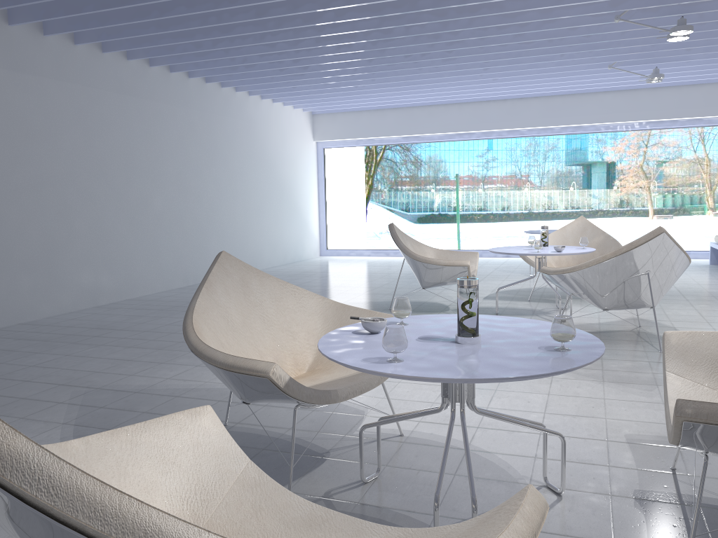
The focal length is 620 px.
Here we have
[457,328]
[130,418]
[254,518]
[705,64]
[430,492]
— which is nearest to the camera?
[254,518]

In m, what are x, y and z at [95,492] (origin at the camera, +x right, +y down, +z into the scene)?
(-0.28, 0.23, 0.65)

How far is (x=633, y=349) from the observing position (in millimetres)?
3840

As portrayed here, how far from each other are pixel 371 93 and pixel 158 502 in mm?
8114

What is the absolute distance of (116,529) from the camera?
0.63 m

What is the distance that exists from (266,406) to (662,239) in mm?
2506

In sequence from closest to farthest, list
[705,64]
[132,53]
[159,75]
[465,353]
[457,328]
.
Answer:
1. [465,353]
2. [457,328]
3. [132,53]
4. [159,75]
5. [705,64]

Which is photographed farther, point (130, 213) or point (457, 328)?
point (130, 213)

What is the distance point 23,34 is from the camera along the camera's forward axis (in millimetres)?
5224

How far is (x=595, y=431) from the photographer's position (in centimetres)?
251

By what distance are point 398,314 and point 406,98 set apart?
7.78 meters

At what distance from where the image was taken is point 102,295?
6120 millimetres

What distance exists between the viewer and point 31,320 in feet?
17.5

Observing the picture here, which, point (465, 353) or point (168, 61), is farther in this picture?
point (168, 61)

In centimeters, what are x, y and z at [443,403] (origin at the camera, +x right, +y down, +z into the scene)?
(26, 41, 188)

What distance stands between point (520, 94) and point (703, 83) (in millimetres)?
2453

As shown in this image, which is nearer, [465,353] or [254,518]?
[254,518]

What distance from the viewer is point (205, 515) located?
127cm

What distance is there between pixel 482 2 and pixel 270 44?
7.59 feet

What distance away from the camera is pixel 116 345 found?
4.29m

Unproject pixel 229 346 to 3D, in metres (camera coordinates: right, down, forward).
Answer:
(-0.49, 0.29, 2.35)

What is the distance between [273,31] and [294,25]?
53cm

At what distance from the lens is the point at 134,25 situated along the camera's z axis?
5490 millimetres
